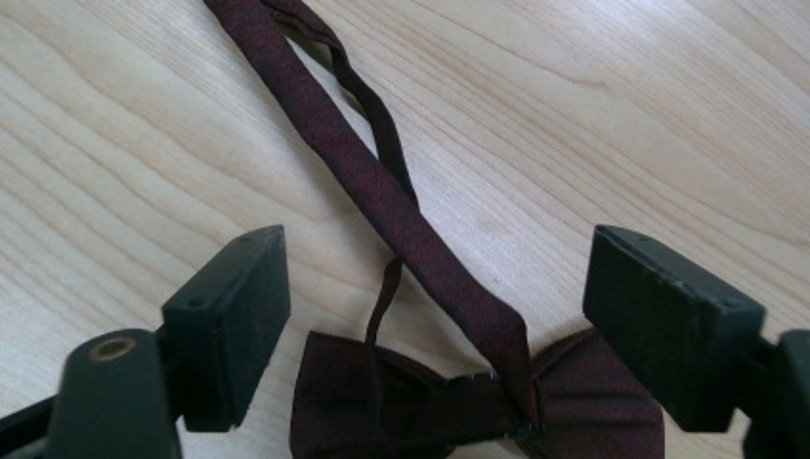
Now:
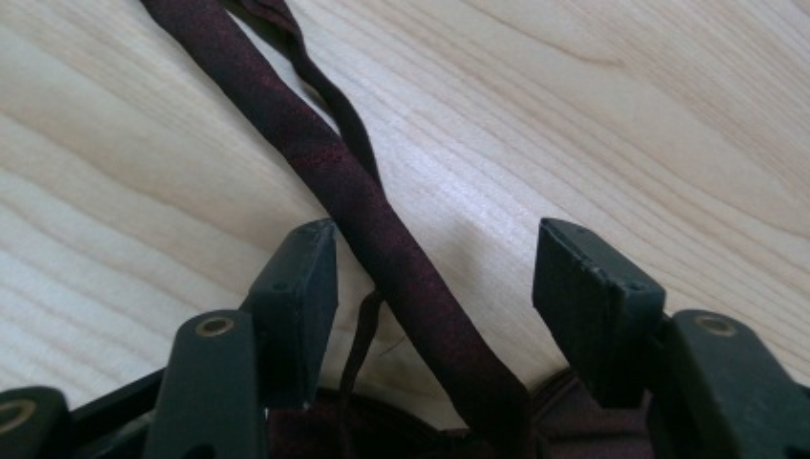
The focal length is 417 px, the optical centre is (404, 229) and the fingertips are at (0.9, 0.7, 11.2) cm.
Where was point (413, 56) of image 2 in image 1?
[434, 72]
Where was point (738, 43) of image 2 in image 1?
[701, 73]
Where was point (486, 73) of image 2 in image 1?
[492, 88]
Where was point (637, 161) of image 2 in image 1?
[620, 163]
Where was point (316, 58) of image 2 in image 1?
[357, 69]
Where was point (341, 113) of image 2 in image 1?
[372, 112]
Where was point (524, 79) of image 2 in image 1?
[523, 93]
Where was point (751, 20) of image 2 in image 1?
[710, 55]
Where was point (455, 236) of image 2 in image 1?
[467, 217]
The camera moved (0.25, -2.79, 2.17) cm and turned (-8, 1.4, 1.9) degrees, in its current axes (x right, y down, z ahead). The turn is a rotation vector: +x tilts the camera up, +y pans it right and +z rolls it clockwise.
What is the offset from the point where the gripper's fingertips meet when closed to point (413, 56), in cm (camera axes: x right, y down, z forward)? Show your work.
Same point in image 1: (434, 72)
Lens distortion: small
Corrected for the turn = (434, 72) rotated by (8, -1.4, -1.9) degrees = (419, 1)
Disparity in y = 1 - 56 = -55 px
Pixels from centre = 1 - 229 = -228 px
Depth = (focal length · move down - pixels from centre · move ahead) / disparity = (417 · (-2.79) - (-228) · 2.17) / (-55) = (-1163.43 - (-494.76)) / (-55) = -668.67 / (-55) = 12.2 cm
Right of the camera = (x - centre x) · depth / focal length = (413 - 404) · 12.2 / 417 = 0.3 cm
Down from the camera = (y - centre y) · depth / focal length = (56 - 229) · 12.2 / 417 = -5.1 cm
From the fingertips = (right, down, depth) - fingertips = (0.3, -5.1, 12.2) - (0.9, 0.7, 11.2) = (-0.6, -5.8, 1.0) cm
Is that point where the fingertips would close? no
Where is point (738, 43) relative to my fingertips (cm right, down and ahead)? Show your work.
Same point in image 1: (701, 73)
Lens distortion: small
Corrected for the turn = (701, 73) rotated by (8, -1.4, -1.9) degrees = (698, -4)
Disparity in y = -4 - 43 = -47 px
Pixels from centre = -4 - 229 = -233 px
Depth = (focal length · move down - pixels from centre · move ahead) / disparity = (417 · (-2.79) - (-233) · 2.17) / (-47) = (-1163.43 - (-505.61)) / (-47) = -657.82 / (-47) = 14.0 cm
Right of the camera ≈ 11.4 cm
Down from the camera ≈ -6.3 cm
From the fingertips = (right, down, depth) - fingertips = (11.4, -6.3, 14.0) - (0.9, 0.7, 11.2) = (10.5, -7.0, 2.8) cm
Is that point where the fingertips would close? no
